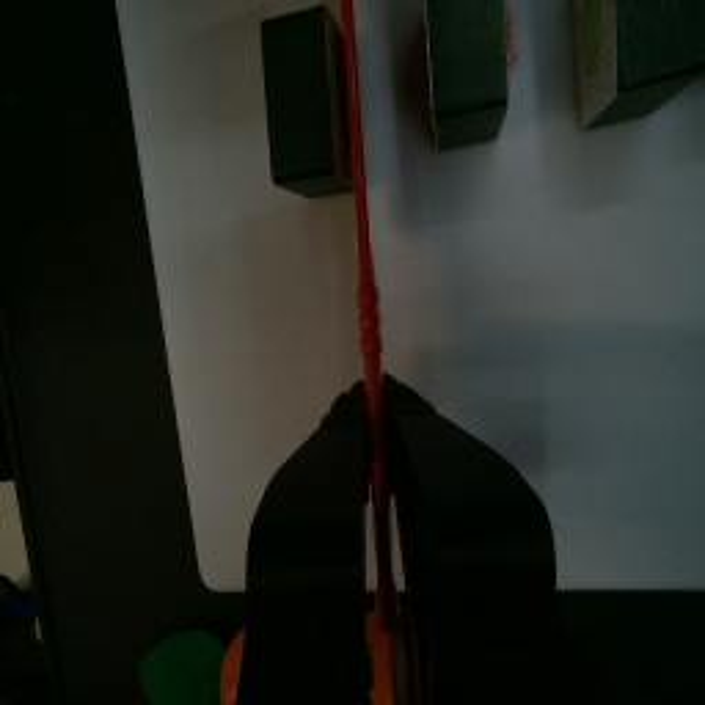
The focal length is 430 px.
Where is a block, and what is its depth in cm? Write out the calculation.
Pixel: (466, 37)
Edges: (430, 74), (505, 74)
Apparent size = 505 − 430 = 75 px
Physical size ≈ 1.9 cm
Depth = focal length × physical size / apparent size = 430 × 1.9 / 75 = 10.9 cm
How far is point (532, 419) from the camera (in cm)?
16.1
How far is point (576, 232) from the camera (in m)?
0.15
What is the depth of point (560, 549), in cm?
16.4
